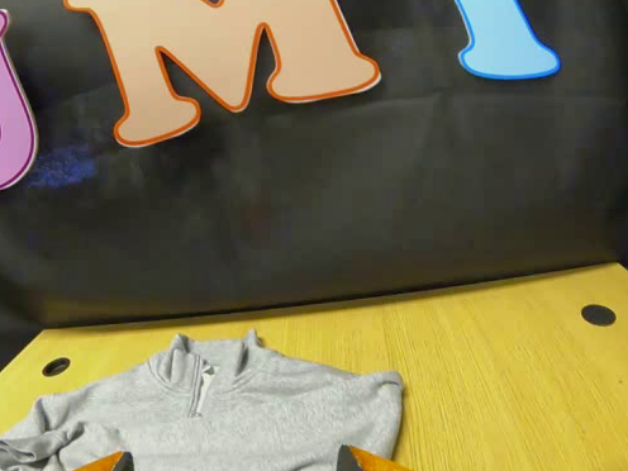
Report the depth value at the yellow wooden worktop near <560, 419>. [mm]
333 millimeters
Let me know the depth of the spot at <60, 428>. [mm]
406 millimeters
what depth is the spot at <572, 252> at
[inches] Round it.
24 inches
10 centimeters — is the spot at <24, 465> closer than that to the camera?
No
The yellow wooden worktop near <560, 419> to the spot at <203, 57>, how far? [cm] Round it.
65 centimeters
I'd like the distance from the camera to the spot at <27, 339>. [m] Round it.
0.66 meters
